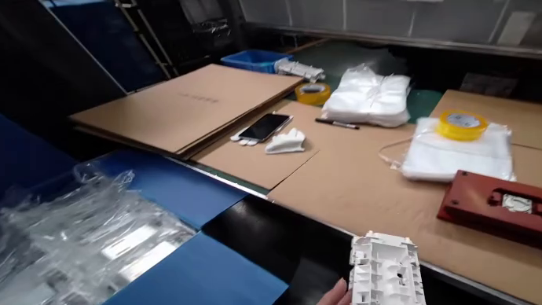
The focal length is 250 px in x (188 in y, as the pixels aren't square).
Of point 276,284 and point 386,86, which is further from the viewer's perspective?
point 386,86

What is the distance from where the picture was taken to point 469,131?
0.525 m

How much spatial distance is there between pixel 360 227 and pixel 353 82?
60.2 centimetres

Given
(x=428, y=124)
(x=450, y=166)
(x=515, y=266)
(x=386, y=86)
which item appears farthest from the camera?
(x=386, y=86)

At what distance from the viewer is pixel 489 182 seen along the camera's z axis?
0.351m

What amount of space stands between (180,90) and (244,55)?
1.218 feet

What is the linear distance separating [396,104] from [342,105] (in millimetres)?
143

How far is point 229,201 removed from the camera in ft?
1.916

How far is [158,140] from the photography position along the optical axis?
2.296ft

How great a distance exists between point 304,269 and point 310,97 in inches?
28.86

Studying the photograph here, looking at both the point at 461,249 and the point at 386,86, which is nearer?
the point at 461,249

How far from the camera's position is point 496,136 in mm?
503

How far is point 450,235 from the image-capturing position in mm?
345

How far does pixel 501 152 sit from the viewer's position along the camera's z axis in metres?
0.458

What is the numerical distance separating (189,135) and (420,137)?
0.568 m

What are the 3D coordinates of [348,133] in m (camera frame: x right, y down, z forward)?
(0.198, -0.068, 0.638)

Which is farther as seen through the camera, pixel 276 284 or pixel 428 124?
pixel 428 124

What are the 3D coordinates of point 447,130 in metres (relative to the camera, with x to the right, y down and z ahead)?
(0.431, -0.078, 0.546)

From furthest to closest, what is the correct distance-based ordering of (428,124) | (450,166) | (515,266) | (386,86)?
(386,86), (428,124), (450,166), (515,266)

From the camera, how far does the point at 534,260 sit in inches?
10.91

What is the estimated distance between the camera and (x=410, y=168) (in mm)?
477

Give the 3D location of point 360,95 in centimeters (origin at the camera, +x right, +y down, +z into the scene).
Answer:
(24.0, -20.7, 66.5)

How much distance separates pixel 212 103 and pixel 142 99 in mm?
224
